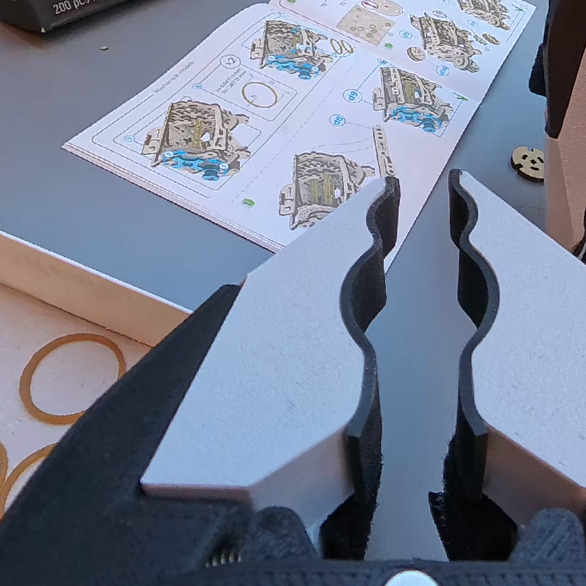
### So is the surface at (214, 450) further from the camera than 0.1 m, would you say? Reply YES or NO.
NO.

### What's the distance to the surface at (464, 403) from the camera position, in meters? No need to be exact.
Roughly 0.07 m.

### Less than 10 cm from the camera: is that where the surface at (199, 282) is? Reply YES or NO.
NO.

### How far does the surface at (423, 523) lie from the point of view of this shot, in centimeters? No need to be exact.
Roughly 17 cm from the viewpoint.

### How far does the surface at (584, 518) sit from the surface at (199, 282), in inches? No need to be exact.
roughly 7 in

